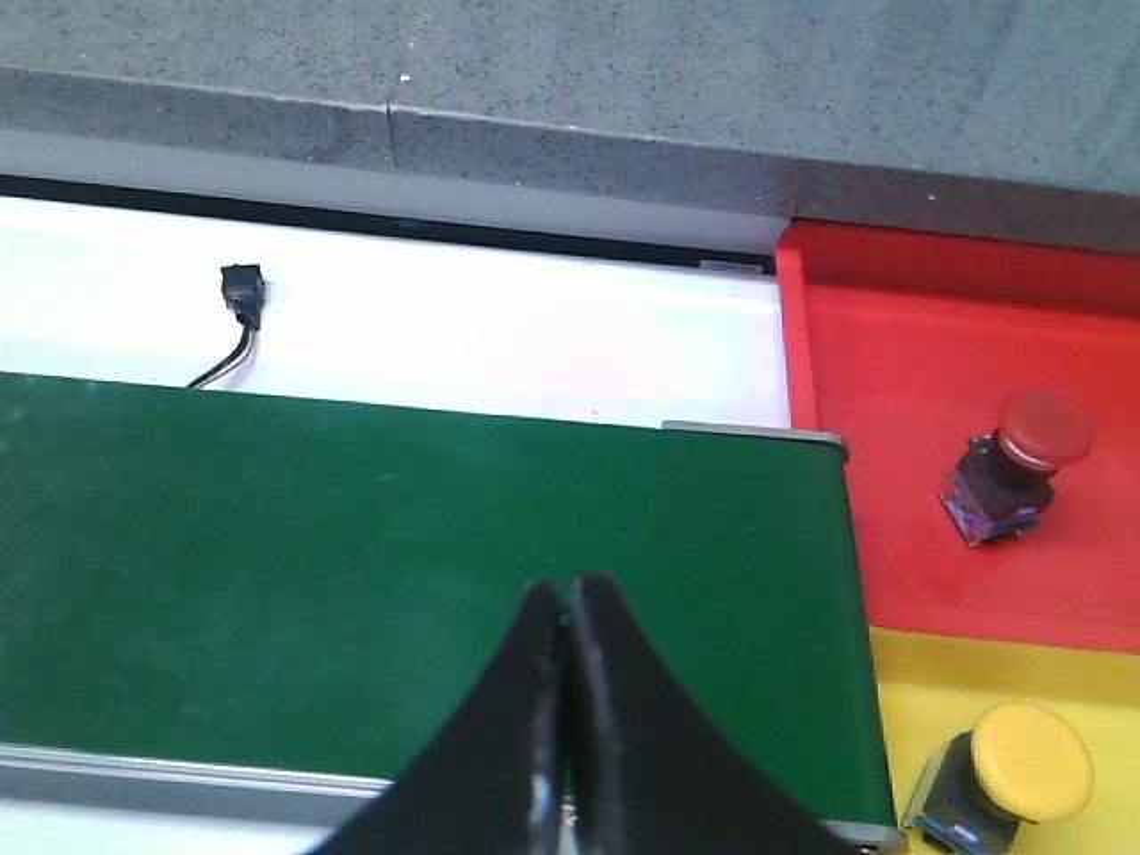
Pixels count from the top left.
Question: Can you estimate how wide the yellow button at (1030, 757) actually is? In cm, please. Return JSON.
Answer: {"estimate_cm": 4}

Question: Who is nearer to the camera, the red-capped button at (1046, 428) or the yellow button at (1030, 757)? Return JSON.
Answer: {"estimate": "yellow button"}

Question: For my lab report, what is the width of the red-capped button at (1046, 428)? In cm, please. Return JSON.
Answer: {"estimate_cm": 4}

